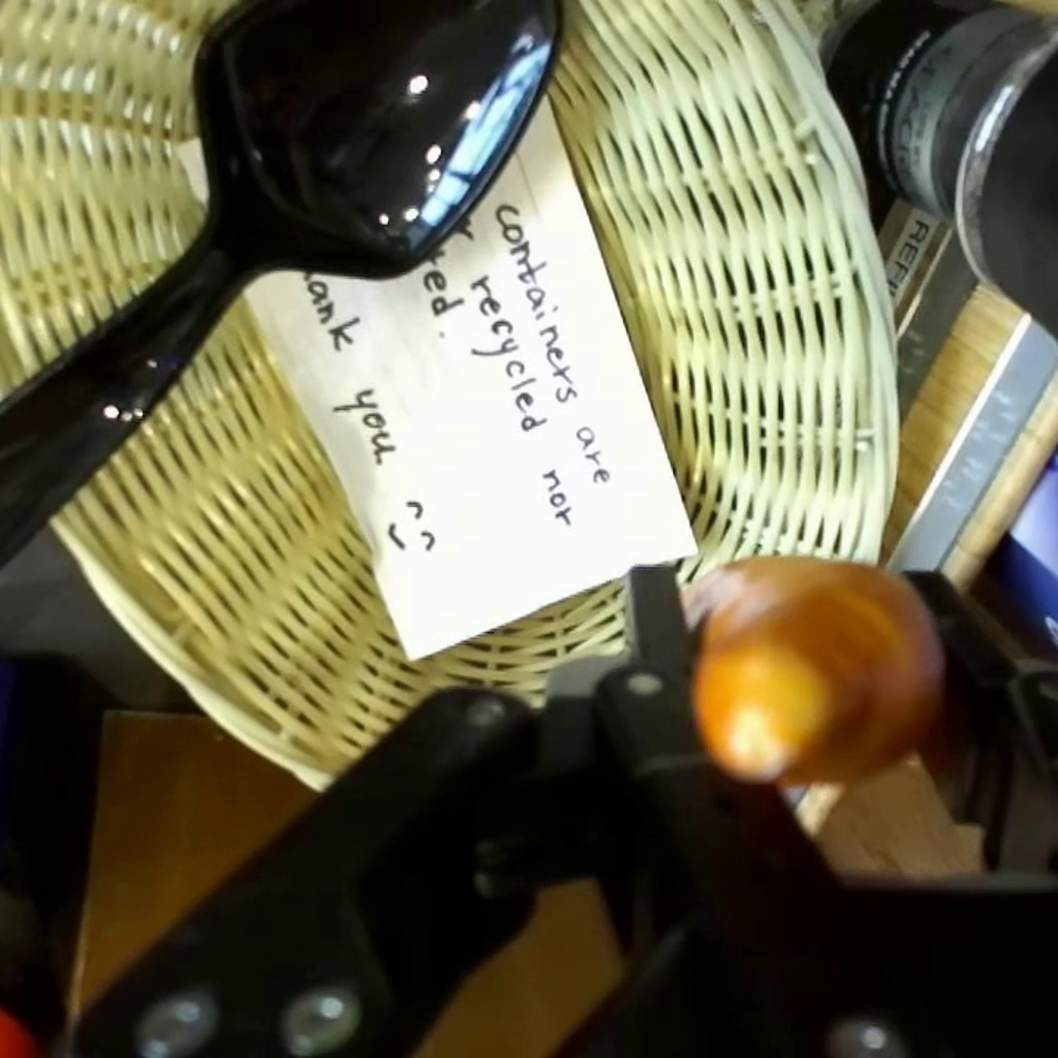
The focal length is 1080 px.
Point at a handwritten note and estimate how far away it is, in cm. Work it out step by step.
Pixel: (540, 440)
Endpoints: (319, 442), (623, 324)
Size in the image = √((623 − 319)² + (442 − 324)²) = 326 px
Physical size ≈ 8.0 cm
Depth = focal length × physical size ÷ size in the image = 1080 × 8.0 ÷ 326 = 26.5 cm
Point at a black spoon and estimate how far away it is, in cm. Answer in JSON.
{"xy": [378, 116], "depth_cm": 21.0}
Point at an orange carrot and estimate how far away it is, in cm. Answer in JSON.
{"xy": [820, 667], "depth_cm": 11.8}
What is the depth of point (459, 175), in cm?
22.0
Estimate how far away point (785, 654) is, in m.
0.119
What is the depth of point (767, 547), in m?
0.262
